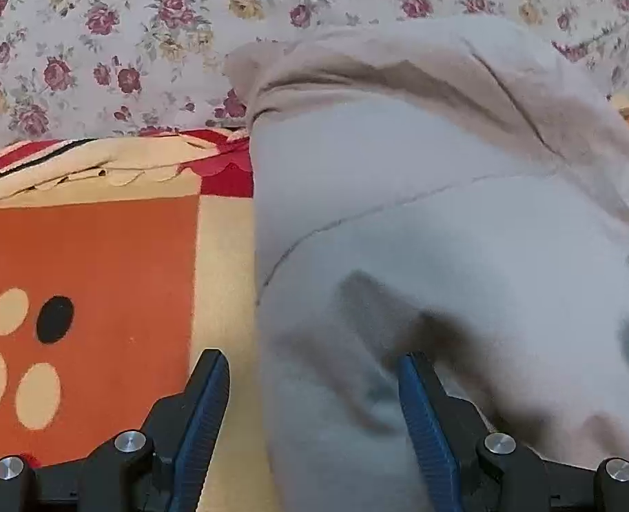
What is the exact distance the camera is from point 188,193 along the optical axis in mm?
299

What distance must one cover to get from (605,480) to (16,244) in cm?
35.0

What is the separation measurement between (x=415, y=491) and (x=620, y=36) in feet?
1.608

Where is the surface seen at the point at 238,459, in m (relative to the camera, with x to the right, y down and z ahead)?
(-0.033, 0.089, 0.169)

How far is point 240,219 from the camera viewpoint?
0.917 feet

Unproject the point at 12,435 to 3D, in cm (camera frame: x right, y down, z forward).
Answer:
(-16.0, 9.4, 16.8)

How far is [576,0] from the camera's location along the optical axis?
316mm

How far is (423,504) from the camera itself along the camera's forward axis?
9.4 centimetres

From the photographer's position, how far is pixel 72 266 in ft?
0.815

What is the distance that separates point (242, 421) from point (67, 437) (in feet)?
0.300

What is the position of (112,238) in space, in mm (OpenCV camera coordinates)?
(-138, -12, 267)

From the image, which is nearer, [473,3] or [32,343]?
[32,343]

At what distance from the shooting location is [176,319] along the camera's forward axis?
0.223m

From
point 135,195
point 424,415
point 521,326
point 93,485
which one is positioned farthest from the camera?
point 135,195

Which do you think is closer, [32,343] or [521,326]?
[521,326]

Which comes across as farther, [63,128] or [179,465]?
[63,128]

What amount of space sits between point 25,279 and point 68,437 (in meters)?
0.126

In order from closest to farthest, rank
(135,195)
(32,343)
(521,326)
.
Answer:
(521,326)
(32,343)
(135,195)

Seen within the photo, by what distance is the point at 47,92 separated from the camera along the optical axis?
11.50 inches

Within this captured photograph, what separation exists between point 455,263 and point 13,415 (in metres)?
0.230

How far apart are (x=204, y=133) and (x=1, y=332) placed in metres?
0.218

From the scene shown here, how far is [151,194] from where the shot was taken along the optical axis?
29.9 centimetres

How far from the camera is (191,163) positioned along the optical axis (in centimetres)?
32.5
